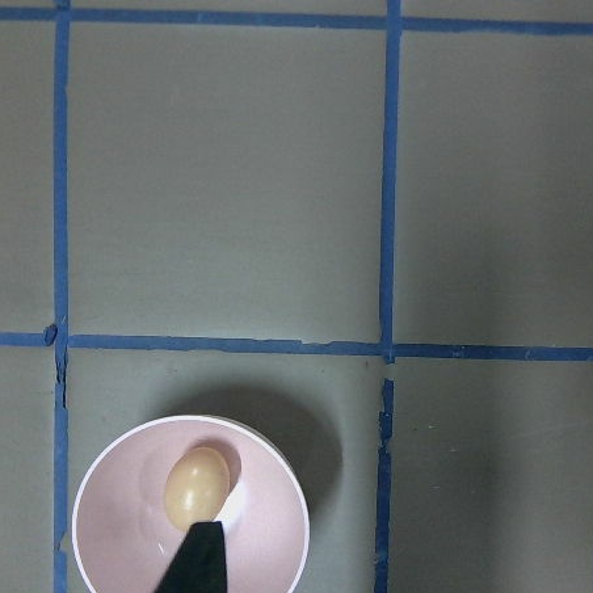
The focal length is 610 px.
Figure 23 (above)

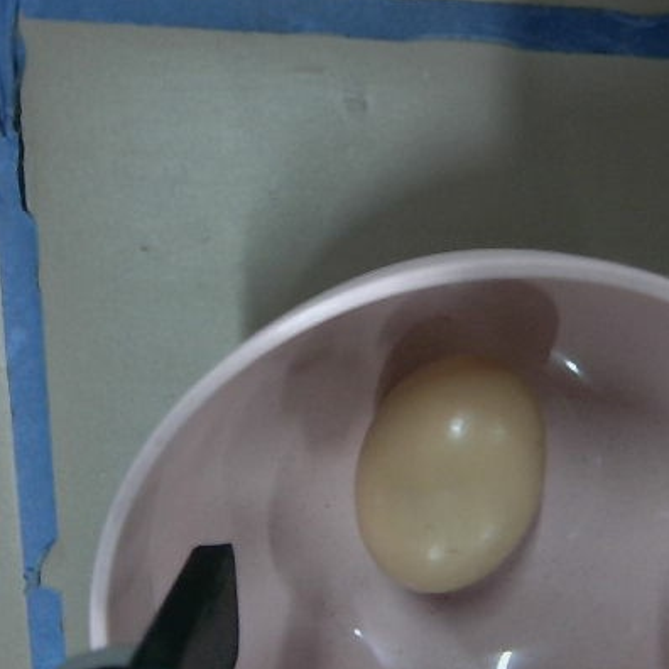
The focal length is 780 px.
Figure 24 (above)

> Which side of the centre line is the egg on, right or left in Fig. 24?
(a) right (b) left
(a) right
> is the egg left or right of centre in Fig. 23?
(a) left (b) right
(a) left
